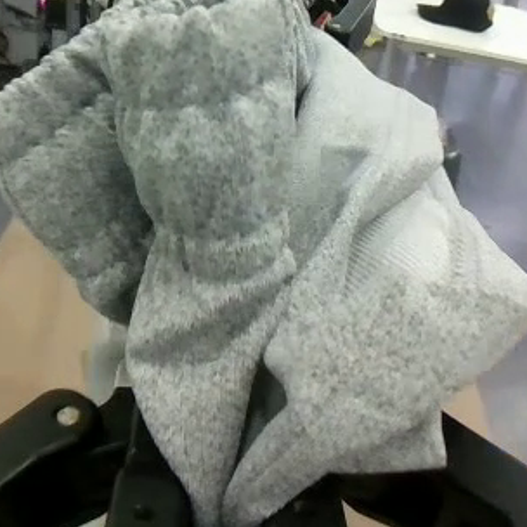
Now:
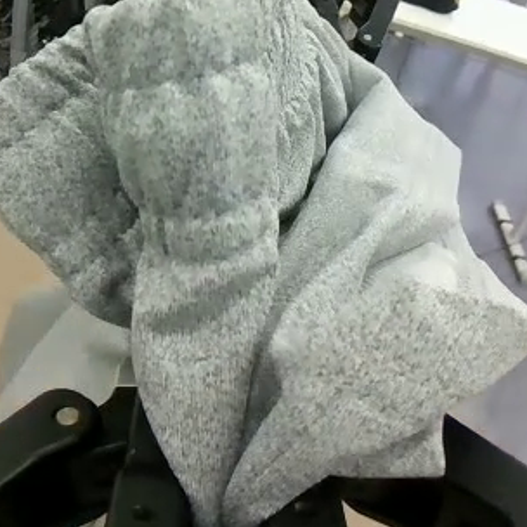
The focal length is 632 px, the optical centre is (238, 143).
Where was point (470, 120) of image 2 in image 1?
[510, 134]
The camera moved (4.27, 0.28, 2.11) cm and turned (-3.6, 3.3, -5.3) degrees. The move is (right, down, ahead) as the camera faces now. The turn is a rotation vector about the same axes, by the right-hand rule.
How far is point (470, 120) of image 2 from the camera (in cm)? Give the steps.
Match in image 1: (510, 134)
Lens distortion: too large to triangulate
Estimated depth ~ 316.0 cm
